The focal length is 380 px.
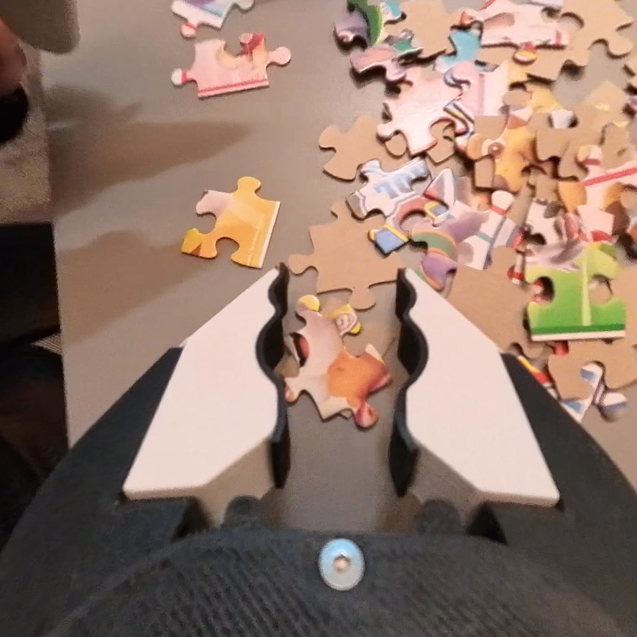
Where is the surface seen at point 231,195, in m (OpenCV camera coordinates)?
(-0.040, -0.060, 0.182)

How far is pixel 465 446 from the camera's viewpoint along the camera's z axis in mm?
69

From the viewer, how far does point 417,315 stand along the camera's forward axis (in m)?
0.103

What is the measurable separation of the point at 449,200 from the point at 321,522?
0.144 metres

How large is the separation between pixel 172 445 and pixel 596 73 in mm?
231

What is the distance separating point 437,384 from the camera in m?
0.082

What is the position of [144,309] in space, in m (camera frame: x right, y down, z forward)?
(-0.078, -0.005, 0.178)

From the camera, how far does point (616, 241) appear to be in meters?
0.150

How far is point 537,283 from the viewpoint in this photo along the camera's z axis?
0.149 meters

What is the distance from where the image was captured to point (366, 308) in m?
0.163

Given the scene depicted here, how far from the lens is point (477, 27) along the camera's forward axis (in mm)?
178

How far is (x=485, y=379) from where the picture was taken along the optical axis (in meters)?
0.082

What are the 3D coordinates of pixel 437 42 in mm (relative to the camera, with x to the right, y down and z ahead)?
(60, -138, 178)

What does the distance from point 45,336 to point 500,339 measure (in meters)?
0.254

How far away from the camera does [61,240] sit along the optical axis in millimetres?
193

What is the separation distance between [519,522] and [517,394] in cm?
2.8
